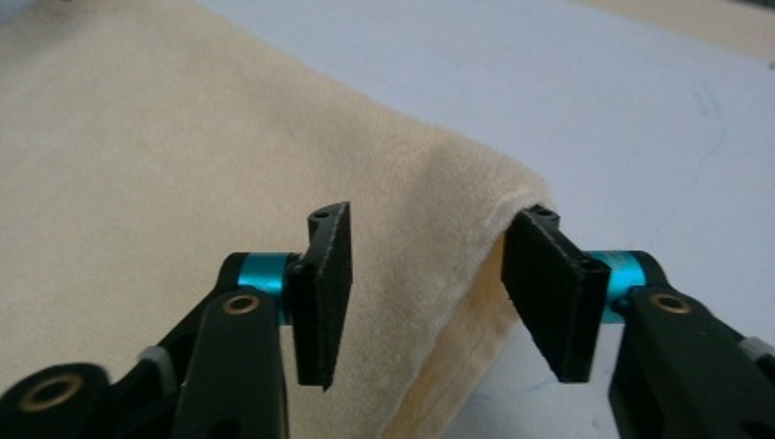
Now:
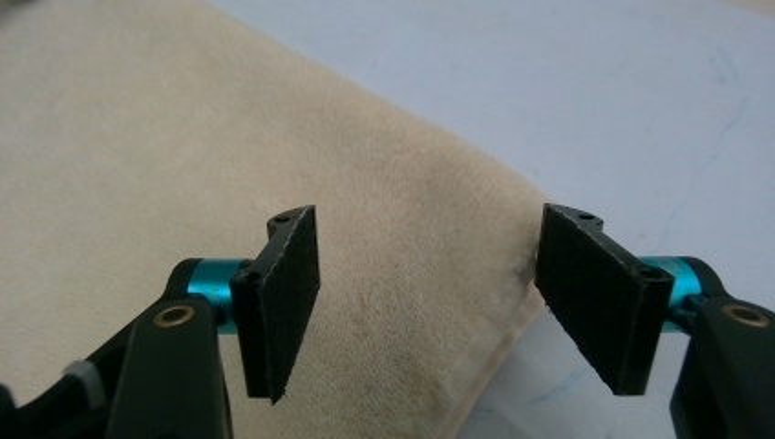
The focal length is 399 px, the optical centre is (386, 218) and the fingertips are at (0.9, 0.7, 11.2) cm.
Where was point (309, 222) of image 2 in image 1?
[346, 217]
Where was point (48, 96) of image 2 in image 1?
[96, 106]
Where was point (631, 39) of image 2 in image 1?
[627, 72]
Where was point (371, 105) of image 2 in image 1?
[381, 114]
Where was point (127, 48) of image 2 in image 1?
[167, 66]
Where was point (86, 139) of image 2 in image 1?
[129, 145]
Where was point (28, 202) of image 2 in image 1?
[76, 199]
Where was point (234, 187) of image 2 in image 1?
[263, 191]
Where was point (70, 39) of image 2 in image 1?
[116, 56]
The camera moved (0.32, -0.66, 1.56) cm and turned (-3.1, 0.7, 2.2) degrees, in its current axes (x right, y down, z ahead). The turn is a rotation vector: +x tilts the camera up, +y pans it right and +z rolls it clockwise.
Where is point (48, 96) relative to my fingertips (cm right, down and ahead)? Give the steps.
Match in image 1: (96, 106)
Lens distortion: small
With the camera's turn undone = (96, 106) rotated by (3.1, -0.7, -2.2) degrees = (79, 93)
Shift in x = 79 - 48 = 31 px
Pixels from centre = 79 - 386 = -307 px
Depth = (focal length * move right - pixels from centre * move ahead) / shift = (399 * 0.32 - (-307) * 1.56) / 31 = (127.68 - (-478.92)) / 31 = 606.6 / 31 = 19.6 cm
Right of the camera ~ -16.8 cm
Down from the camera ~ -6.1 cm
From the fingertips = (right, down, depth) - fingertips = (-16.8, -6.1, 19.6) - (0.9, 0.7, 11.2) = (-17.7, -6.8, 8.4) cm
Between the fingers? no
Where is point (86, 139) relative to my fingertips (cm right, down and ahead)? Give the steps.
Match in image 1: (129, 145)
Lens distortion: small
With the camera's turn undone = (129, 145) rotated by (3.1, -0.7, -2.2) degrees = (116, 132)
Shift in x = 116 - 86 = 30 px
Pixels from centre = 116 - 386 = -270 px
Depth = (focal length * move right - pixels from centre * move ahead) / shift = (399 * 0.32 - (-270) * 1.56) / 30 = (127.68 - (-421.2)) / 30 = 548.88 / 30 = 18.3 cm
Right of the camera ~ -13.9 cm
Down from the camera ~ -3.7 cm
From the fingertips = (right, down, depth) - fingertips = (-13.9, -3.7, 18.3) - (0.9, 0.7, 11.2) = (-14.8, -4.4, 7.1) cm
Between the fingers? no
